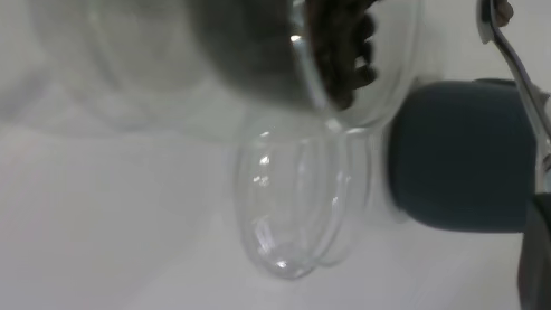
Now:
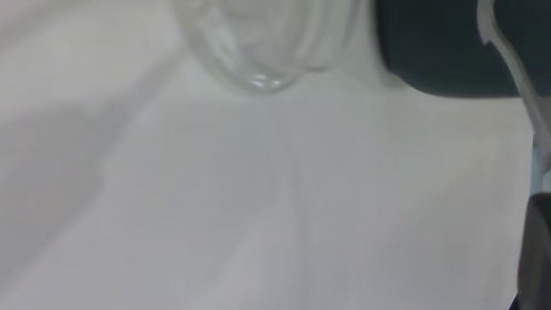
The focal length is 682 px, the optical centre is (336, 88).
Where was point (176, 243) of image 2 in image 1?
out of view
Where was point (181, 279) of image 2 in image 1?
out of view
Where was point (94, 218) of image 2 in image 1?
out of view
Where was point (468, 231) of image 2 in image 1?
out of view
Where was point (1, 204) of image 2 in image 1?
out of view
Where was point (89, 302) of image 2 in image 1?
out of view
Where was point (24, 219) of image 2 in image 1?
out of view
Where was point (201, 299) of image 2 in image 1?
out of view
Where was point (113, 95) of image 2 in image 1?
out of view
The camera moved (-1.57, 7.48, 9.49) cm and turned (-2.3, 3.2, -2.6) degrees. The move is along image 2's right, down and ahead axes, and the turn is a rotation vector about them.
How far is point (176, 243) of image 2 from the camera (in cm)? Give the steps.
In image 1: out of view, so can't triangulate
Estimated depth ~ 19.9 cm
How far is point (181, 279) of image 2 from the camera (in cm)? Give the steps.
In image 1: out of view, so can't triangulate
Estimated depth ~ 20.3 cm
